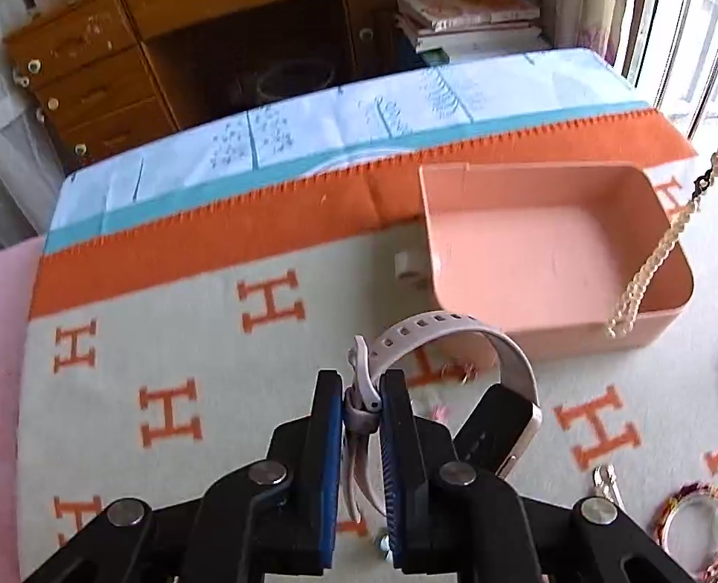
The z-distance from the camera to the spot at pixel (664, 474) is 22.0 centimeters.
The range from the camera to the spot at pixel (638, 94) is 40.7 centimeters.
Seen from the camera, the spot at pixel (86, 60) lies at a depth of 85.9 centimeters.
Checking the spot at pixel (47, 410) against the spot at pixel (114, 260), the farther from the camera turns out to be the spot at pixel (114, 260).
